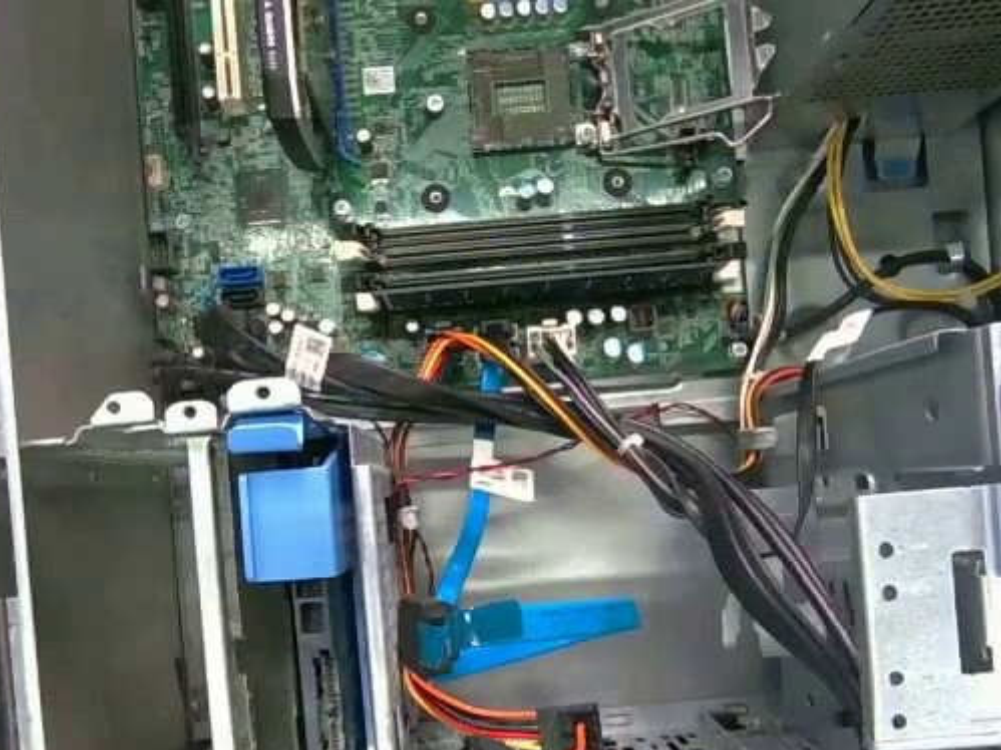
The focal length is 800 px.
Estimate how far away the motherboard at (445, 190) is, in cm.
33.0
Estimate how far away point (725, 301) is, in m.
0.326
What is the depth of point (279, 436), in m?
0.183
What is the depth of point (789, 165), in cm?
33.3
